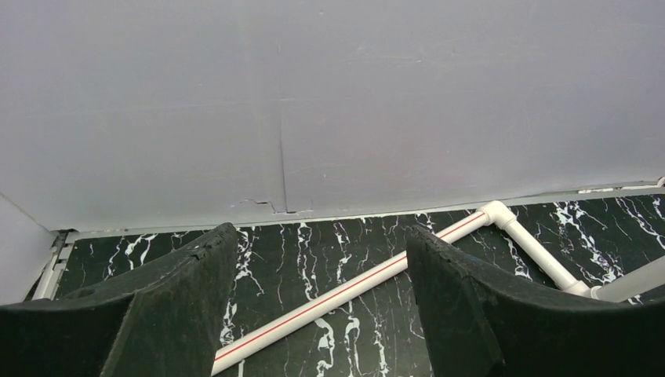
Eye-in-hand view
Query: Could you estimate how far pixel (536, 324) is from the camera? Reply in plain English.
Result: In camera coordinates, pixel (536, 324) has a depth of 5.8 centimetres.
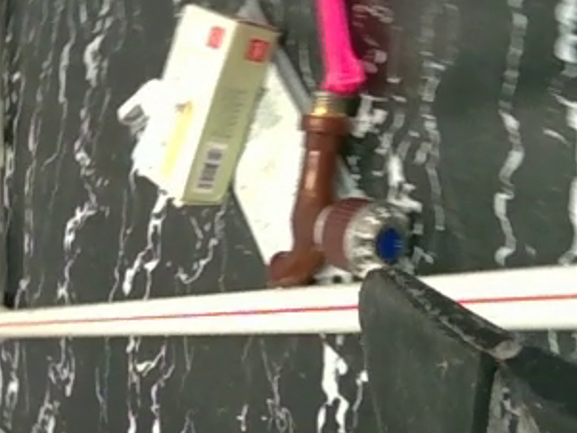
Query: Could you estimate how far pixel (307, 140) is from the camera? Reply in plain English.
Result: In camera coordinates, pixel (307, 140) has a depth of 44.5 centimetres.
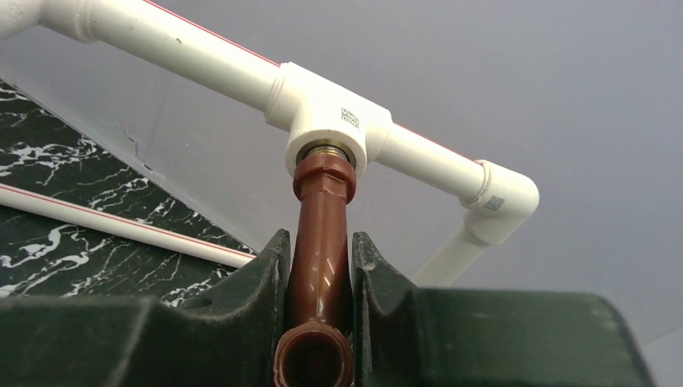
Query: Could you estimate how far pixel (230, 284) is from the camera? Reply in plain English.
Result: In camera coordinates, pixel (230, 284) has a depth of 8.8 centimetres.
